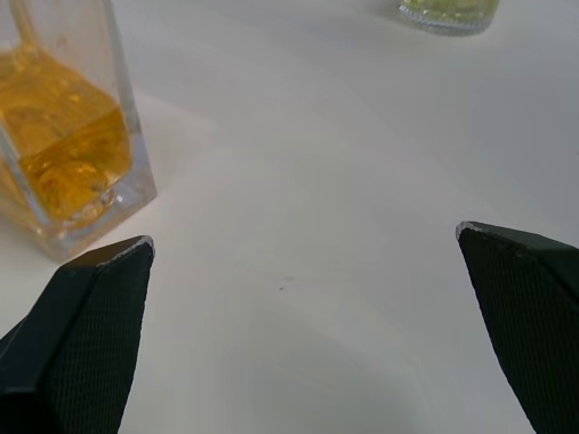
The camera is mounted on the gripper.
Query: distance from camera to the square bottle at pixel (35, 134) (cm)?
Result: Its depth is about 15.8 centimetres.
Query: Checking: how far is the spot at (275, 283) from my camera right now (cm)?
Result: 18.2 centimetres.
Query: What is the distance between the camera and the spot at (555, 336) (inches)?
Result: Somewhere near 2.8 inches.
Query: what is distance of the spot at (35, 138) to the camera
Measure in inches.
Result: Looks like 6.1 inches.
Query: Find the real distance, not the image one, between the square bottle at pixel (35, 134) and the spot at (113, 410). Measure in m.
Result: That's roughly 0.123 metres.
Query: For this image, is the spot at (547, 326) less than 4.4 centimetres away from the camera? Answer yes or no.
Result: no
